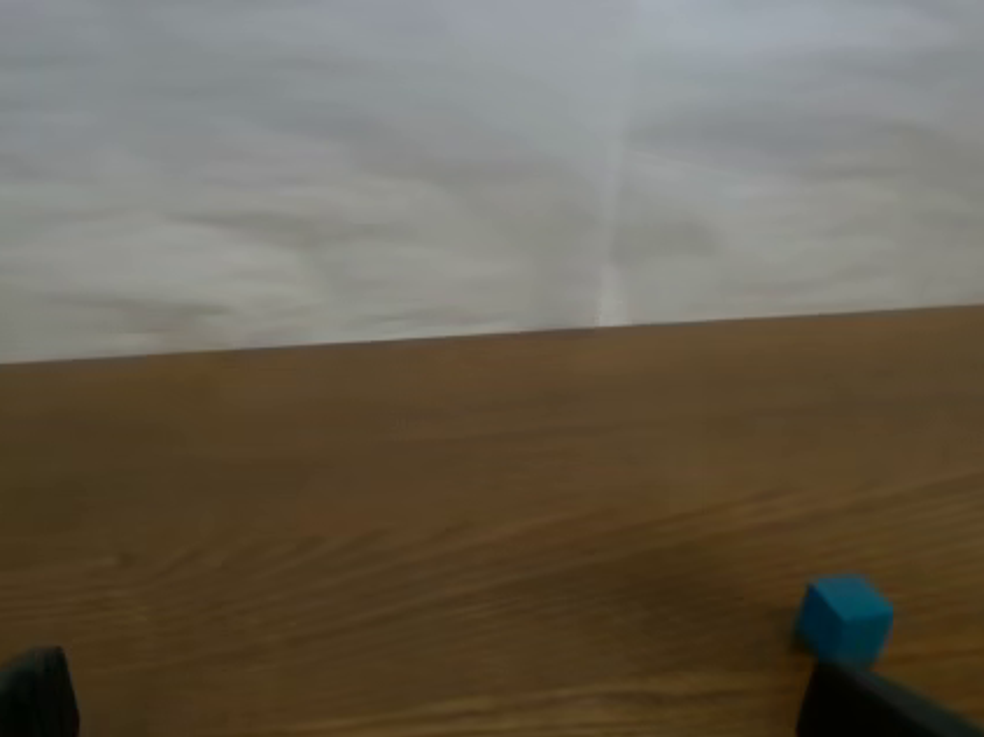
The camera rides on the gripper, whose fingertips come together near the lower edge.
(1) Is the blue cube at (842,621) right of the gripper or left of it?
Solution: Right.
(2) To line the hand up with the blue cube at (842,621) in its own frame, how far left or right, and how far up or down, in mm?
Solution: Right by 166 mm, down by 147 mm.
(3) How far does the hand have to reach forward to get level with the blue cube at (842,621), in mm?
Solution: Roughly 191 mm.
